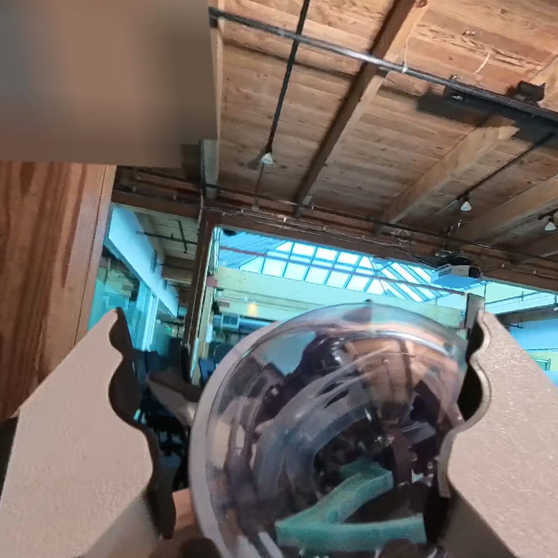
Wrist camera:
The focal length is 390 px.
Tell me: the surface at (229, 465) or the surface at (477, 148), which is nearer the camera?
the surface at (229, 465)
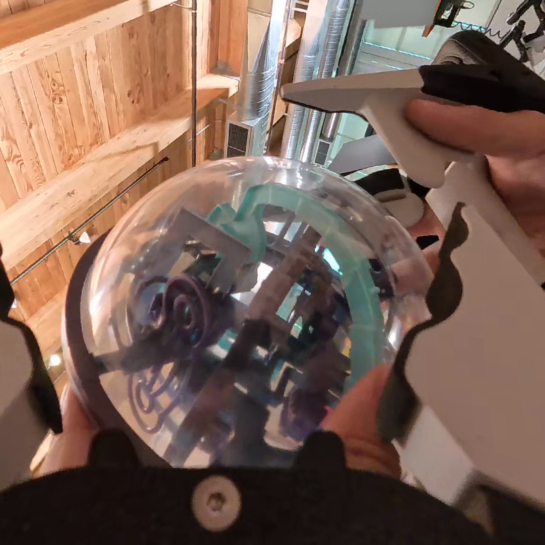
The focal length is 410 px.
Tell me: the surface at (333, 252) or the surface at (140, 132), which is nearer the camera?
the surface at (333, 252)
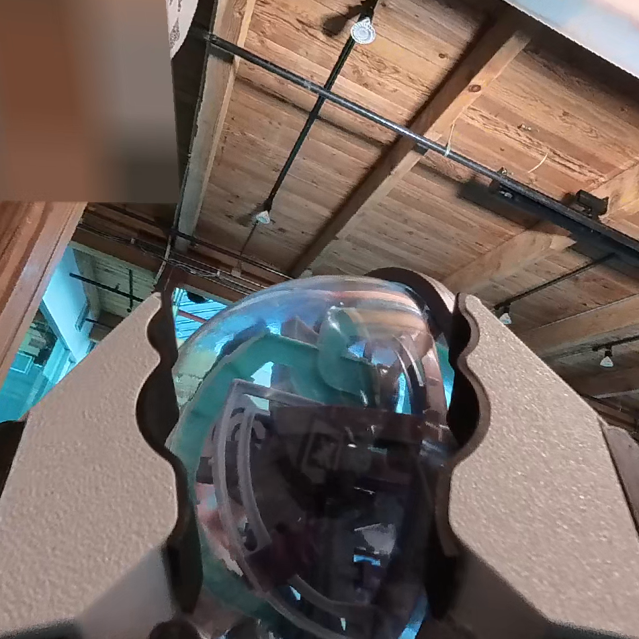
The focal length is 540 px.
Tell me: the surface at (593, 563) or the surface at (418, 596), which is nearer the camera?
the surface at (593, 563)
